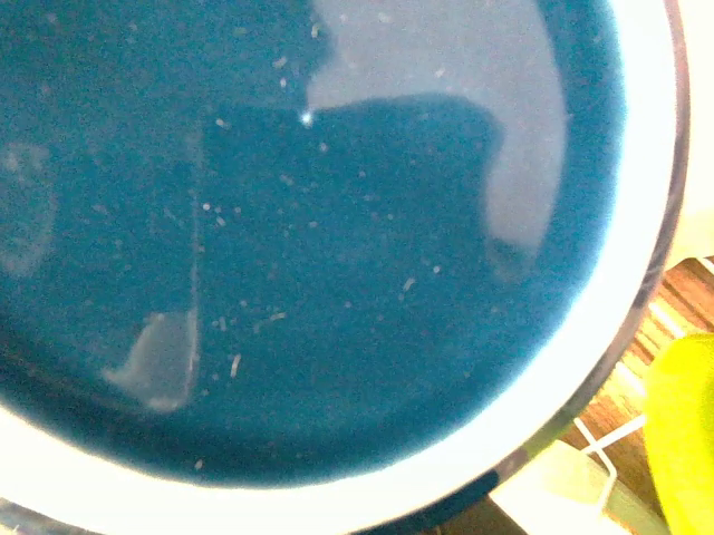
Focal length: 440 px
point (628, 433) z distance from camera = 8.2 inches.
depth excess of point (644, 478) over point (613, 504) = 1.3 inches.
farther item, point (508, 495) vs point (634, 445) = Point (634, 445).
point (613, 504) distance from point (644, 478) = 1.9 inches.
